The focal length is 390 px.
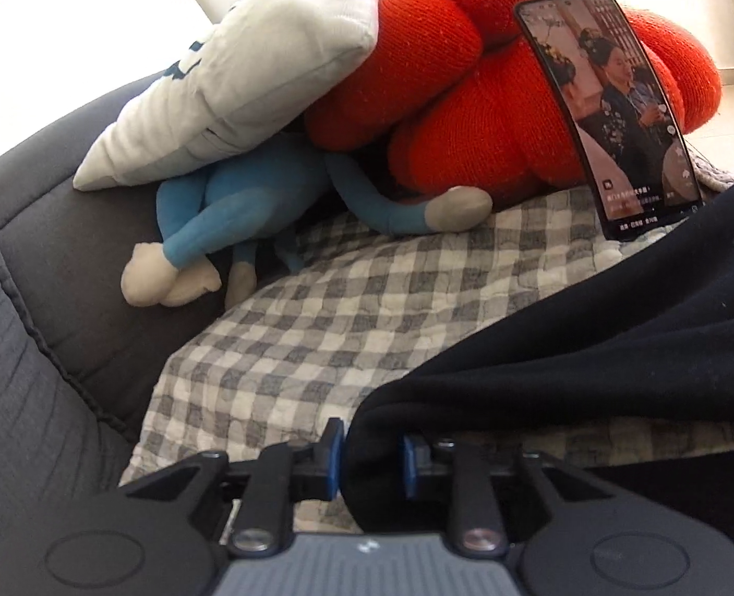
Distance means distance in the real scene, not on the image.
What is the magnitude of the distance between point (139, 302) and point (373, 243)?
217 millimetres

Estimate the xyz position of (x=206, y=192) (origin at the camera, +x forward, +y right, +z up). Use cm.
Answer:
(36.6, -16.3, 11.1)

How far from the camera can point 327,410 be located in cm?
19.6

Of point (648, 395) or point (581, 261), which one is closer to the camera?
point (648, 395)

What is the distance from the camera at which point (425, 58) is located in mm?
237

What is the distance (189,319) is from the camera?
0.39 m

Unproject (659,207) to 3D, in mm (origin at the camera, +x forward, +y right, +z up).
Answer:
(175, 169, 57)

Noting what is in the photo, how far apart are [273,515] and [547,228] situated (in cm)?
23.2

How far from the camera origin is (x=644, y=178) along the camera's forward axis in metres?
0.18

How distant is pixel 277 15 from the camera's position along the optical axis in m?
0.21

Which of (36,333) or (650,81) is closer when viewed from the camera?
(650,81)

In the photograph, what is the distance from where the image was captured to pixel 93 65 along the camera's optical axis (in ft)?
1.87

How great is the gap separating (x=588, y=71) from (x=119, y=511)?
278 millimetres

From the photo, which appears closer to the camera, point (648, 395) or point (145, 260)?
point (648, 395)

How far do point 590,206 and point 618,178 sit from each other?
4.1 centimetres

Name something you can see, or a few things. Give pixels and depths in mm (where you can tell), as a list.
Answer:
- black garment (608, 342)
- blue plush toy (215, 216): 301 mm
- phone (611, 108): 174 mm
- big orange knitted cushion (477, 86): 262 mm
- grey checked quilt (320, 327): 267 mm
- white pillow (226, 82): 239 mm

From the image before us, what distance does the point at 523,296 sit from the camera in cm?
20.1

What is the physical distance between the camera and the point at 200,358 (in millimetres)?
274
